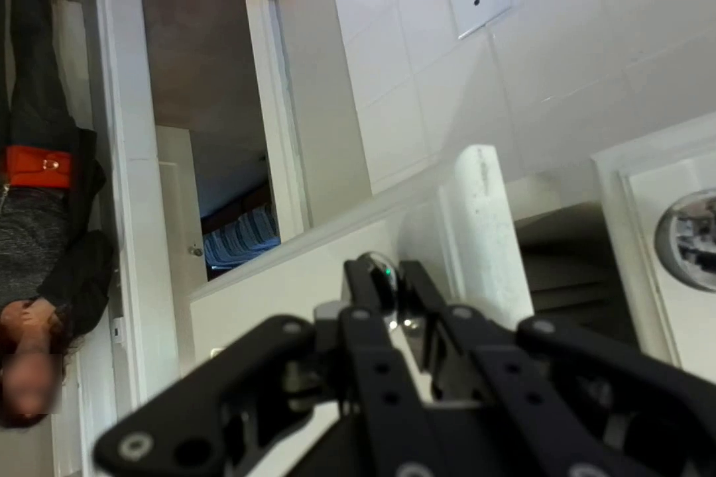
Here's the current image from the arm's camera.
- narrower than 0.08 meters, the red bag seen at (40, 167)?
- no
- Need depth of the person seen at (13, 241) from the camera. (Unit: meters)
- 1.49 meters
